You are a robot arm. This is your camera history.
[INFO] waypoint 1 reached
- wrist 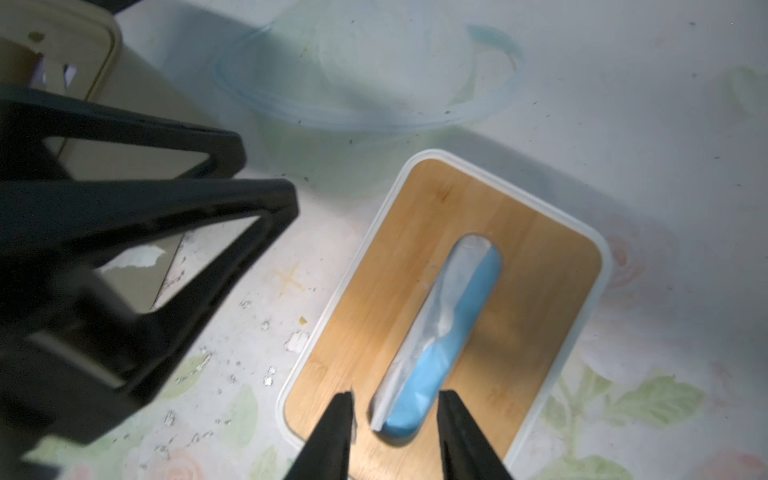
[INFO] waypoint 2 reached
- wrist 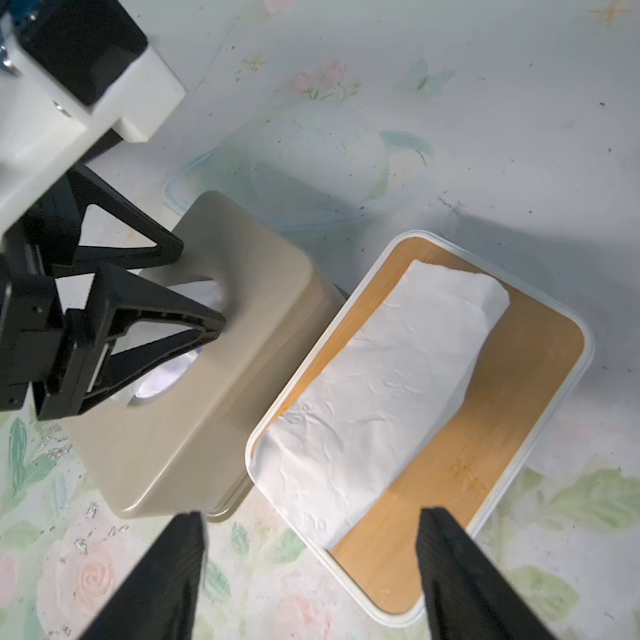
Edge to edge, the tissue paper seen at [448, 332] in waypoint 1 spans 2.9 cm.
